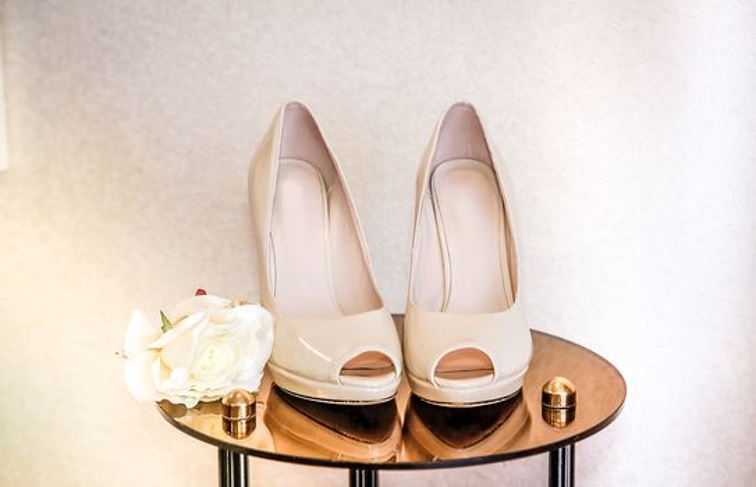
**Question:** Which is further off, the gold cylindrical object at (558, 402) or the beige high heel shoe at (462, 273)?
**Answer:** The beige high heel shoe.

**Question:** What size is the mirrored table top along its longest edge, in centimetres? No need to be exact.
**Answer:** 28cm.

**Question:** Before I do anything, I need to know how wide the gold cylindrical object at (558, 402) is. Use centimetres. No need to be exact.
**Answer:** 2cm.

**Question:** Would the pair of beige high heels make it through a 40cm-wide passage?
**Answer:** Yes.

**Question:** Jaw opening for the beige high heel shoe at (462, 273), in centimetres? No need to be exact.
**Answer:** 8cm.

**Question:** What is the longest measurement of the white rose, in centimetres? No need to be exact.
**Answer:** 10cm.

